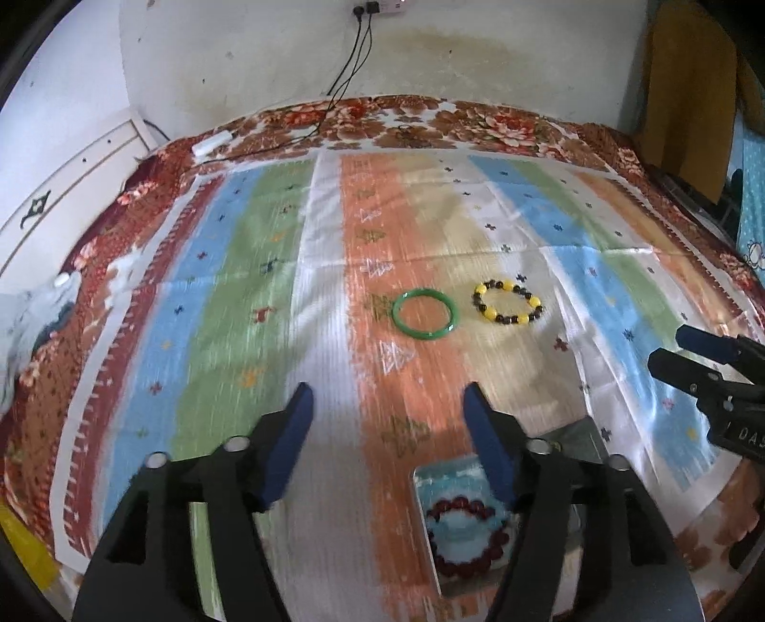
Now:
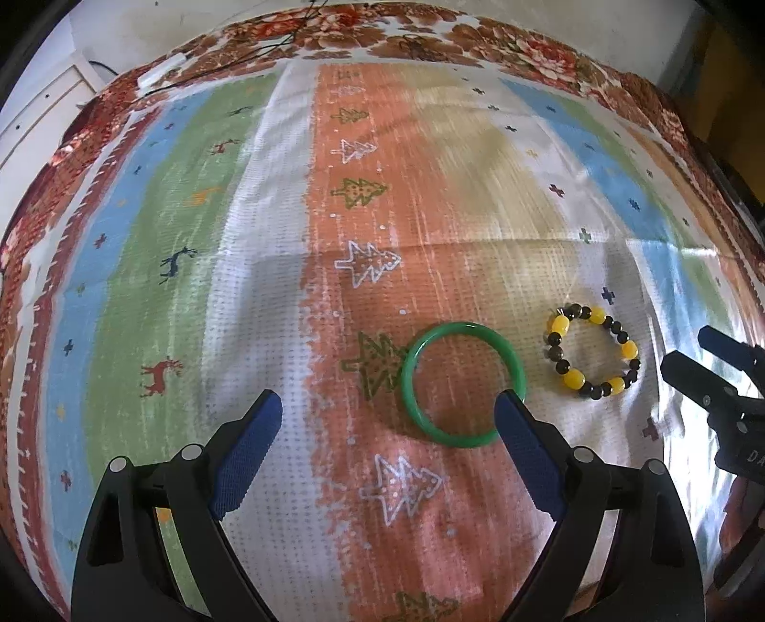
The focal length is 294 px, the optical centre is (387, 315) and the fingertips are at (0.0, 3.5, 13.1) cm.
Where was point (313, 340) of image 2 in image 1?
[350, 296]
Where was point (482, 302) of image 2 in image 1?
[435, 282]
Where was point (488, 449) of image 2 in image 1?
[439, 341]
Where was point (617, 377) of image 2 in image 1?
[524, 314]
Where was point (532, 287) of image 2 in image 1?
[465, 274]
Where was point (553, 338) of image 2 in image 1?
[476, 295]
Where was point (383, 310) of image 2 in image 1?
[384, 286]
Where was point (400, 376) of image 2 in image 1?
[392, 311]
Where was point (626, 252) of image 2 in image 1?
[537, 254]
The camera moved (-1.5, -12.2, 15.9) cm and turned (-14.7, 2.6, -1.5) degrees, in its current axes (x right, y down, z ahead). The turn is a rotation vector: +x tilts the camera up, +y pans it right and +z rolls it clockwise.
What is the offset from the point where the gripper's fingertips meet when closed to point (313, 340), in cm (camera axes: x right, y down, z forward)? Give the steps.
Same point in image 1: (350, 296)
Lens distortion: small
Corrected for the turn = (350, 296) rotated by (14.7, -2.6, 1.5) degrees = (336, 216)
Disparity in y = 216 - 340 = -124 px
Pixels from centre = 216 - 315 = -99 px
Depth = (focal length · move down - pixels from centre · move ahead) / disparity = (294 · (-12.2) - (-99) · 15.9) / (-124) = (-3586.8 - (-1574.1)) / (-124) = -2012.7 / (-124) = 16.2 cm
Right of the camera = (x - centre x) · depth / focal length = (313 - 387) · 16.2 / 294 = -4.1 cm
Down from the camera = (y - centre y) · depth / focal length = (340 - 315) · 16.2 / 294 = 1.4 cm
From the fingertips = (right, down, depth) - fingertips = (-4.1, 1.4, 16.2) - (0.0, 3.5, 13.1) = (-4.1, -2.1, 3.1) cm
Would the fingertips close on that exact spot? no
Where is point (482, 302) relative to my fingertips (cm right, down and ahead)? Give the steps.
Same point in image 1: (435, 282)
Lens distortion: small
Corrected for the turn = (435, 282) rotated by (14.7, -2.6, 1.5) degrees = (426, 203)
Disparity in y = 203 - 302 = -99 px
Pixels from centre = 203 - 315 = -112 px
Depth = (focal length · move down - pixels from centre · move ahead) / disparity = (294 · (-12.2) - (-112) · 15.9) / (-99) = (-3586.8 - (-1780.8)) / (-99) = -1806 / (-99) = 18.2 cm
Right of the camera ≈ 6.1 cm
Down from the camera ≈ -0.9 cm
From the fingertips = (right, down, depth) - fingertips = (6.1, -0.9, 18.2) - (0.0, 3.5, 13.1) = (6.1, -4.4, 5.1) cm
Would the fingertips close on that exact spot? no
